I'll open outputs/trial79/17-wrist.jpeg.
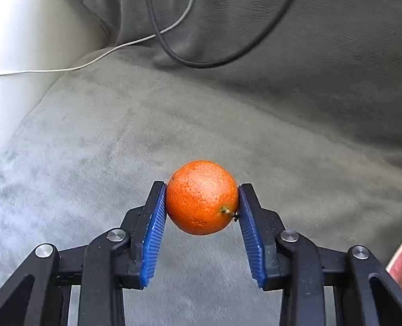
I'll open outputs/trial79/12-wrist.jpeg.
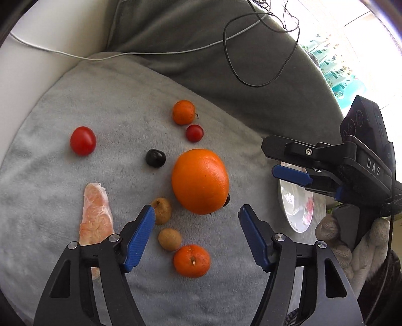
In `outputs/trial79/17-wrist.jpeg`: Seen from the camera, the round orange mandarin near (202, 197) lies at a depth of ten centimetres.
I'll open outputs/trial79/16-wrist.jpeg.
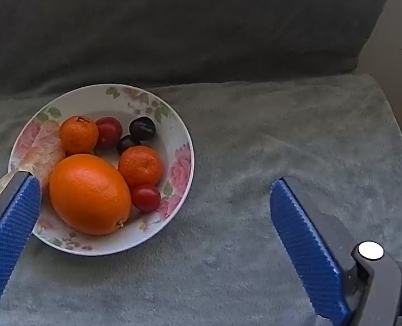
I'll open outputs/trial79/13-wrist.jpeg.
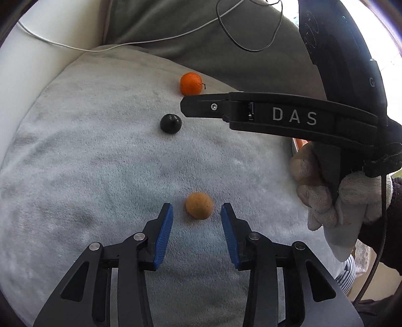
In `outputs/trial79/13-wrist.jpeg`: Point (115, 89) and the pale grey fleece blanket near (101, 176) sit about twelve centimetres from each other.
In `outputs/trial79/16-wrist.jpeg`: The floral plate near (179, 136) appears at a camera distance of thirty-two centimetres.
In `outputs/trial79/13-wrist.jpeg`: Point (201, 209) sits fourteen centimetres from the camera.
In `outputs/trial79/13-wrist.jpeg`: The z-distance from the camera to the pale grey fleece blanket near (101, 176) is twelve centimetres.
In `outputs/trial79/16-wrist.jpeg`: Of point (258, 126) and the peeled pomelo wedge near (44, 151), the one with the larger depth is point (258, 126).
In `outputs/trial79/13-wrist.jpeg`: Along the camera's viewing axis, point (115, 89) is sixteen centimetres out.
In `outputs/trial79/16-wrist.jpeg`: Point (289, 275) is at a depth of twenty-nine centimetres.
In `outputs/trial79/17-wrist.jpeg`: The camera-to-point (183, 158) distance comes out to twenty-one centimetres.
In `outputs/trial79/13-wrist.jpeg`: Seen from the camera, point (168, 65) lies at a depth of twenty-two centimetres.
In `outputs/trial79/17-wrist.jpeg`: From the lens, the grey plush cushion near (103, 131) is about twenty-three centimetres away.
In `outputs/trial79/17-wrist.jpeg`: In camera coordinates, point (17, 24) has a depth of twenty centimetres.
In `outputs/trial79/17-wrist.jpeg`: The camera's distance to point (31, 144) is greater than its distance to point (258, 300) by ten centimetres.
